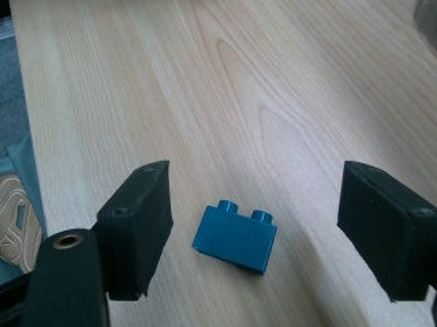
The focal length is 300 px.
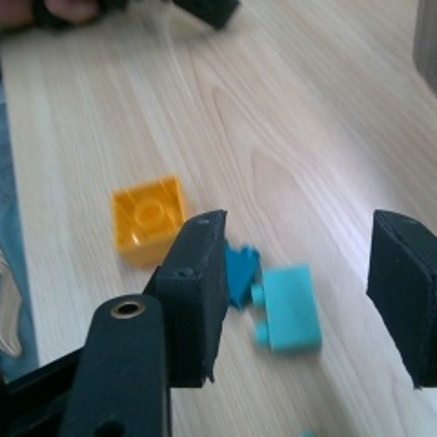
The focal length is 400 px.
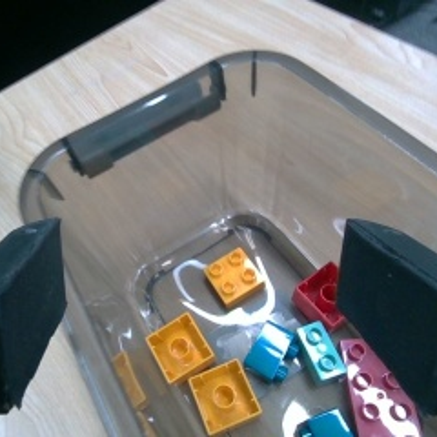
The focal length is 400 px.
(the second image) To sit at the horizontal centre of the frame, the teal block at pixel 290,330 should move left.
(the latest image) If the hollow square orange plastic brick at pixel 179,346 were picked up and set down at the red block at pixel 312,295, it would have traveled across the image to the right.
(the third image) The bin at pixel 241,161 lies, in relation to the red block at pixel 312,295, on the left side of it in the image.
